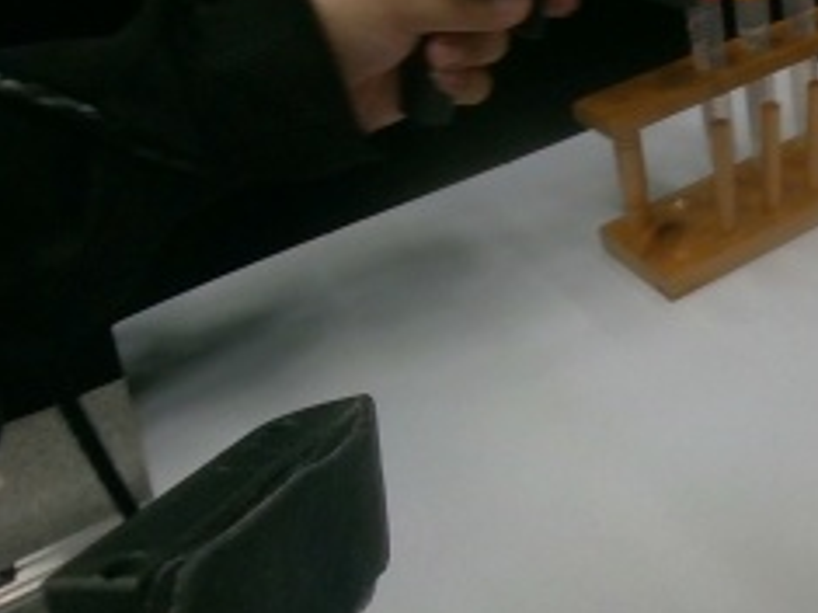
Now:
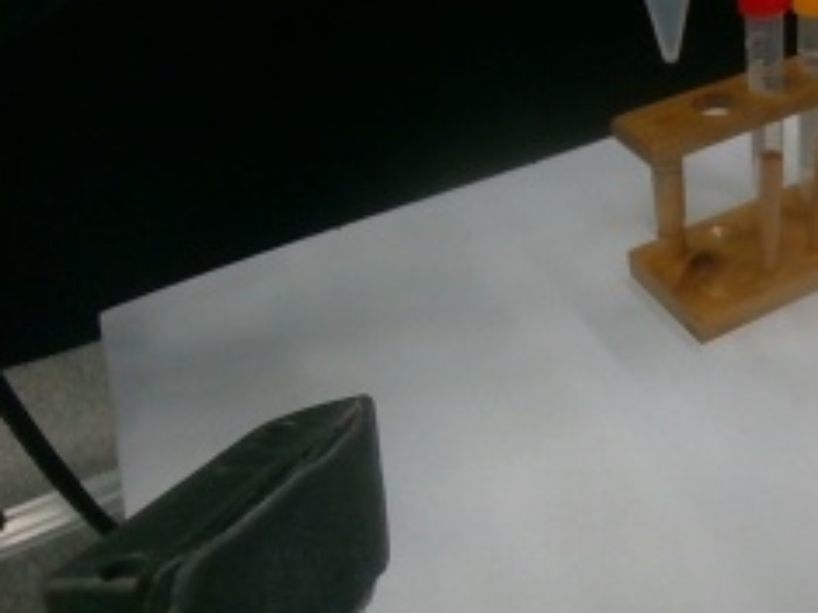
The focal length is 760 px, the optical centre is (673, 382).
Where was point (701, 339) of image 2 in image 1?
[670, 297]
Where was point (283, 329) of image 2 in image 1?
[286, 324]
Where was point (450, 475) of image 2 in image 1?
[450, 431]
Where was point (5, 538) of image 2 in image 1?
[16, 588]
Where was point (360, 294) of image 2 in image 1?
[355, 288]
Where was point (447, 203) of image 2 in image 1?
[430, 205]
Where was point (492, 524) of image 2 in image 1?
[490, 467]
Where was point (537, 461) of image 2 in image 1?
[528, 413]
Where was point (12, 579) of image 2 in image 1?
out of view
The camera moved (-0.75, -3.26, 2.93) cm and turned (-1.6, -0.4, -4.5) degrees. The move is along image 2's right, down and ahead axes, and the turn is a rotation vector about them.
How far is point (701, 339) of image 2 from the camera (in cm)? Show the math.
Match in image 1: (670, 297)
Lens distortion: small
Without the rotation = (670, 297) rotated by (1.6, 0.4, 4.5) degrees = (683, 276)
Disparity in y = 276 - 339 = -63 px
Pixels from centre = 276 - 382 = -106 px
Depth = (focal length * move down - pixels from centre * move ahead) / disparity = (760 * (-3.26) - (-106) * 2.93) / (-63) = (-2477.6 - (-310.58)) / (-63) = -2167.02 / (-63) = 34.4 cm
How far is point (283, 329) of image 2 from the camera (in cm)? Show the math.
Match in image 1: (286, 324)
Lens distortion: small
Without the rotation = (286, 324) rotated by (1.6, 0.4, 4.5) degrees = (298, 273)
Disparity in y = 273 - 329 = -56 px
Pixels from centre = 273 - 382 = -109 px
Depth = (focal length * move down - pixels from centre * move ahead) / disparity = (760 * (-3.26) - (-109) * 2.93) / (-56) = (-2477.6 - (-319.37)) / (-56) = -2158.23 / (-56) = 38.5 cm
